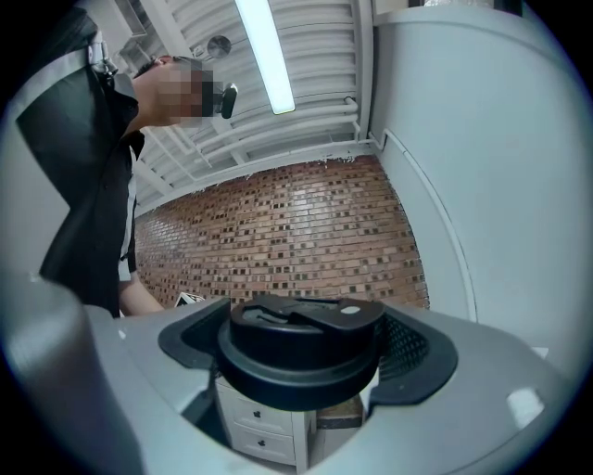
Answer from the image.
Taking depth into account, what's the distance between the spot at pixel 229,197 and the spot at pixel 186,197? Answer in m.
0.99 meters

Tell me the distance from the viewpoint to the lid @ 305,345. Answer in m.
0.06 meters

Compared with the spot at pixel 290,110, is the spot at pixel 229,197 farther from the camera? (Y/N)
Y

